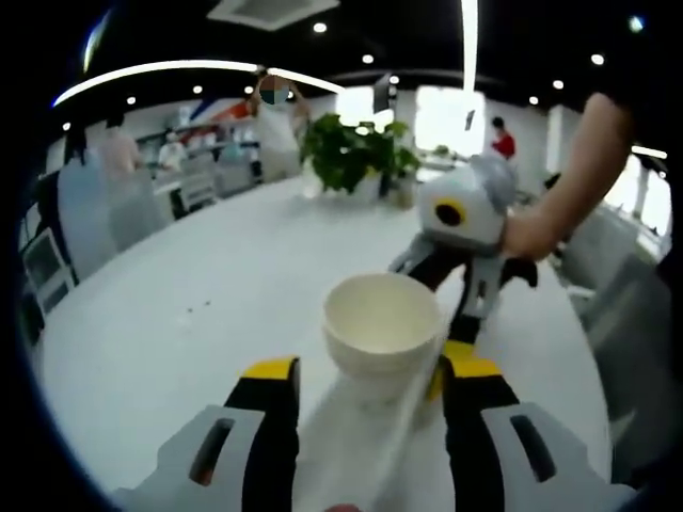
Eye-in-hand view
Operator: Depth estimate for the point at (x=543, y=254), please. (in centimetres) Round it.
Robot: 19 cm
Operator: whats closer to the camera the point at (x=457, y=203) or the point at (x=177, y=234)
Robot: the point at (x=457, y=203)
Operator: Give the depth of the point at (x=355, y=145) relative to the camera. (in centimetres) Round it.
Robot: 54 cm
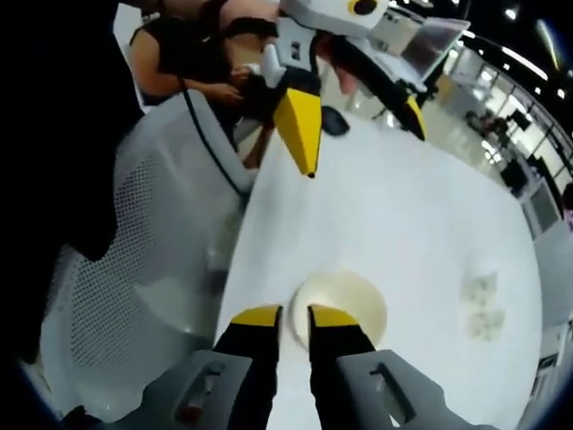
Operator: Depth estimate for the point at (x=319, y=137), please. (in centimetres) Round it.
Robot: 10 cm
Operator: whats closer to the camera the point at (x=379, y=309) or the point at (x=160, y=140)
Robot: the point at (x=160, y=140)
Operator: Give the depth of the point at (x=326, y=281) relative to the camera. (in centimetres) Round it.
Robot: 23 cm
